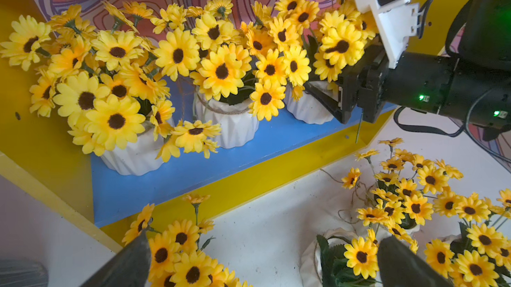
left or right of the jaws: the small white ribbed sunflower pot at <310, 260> Right
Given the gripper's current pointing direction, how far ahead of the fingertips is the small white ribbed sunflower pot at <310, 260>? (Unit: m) Approximately 0.148m
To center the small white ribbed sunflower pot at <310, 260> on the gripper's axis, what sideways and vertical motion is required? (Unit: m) Right by 0.069m, down by 0.232m
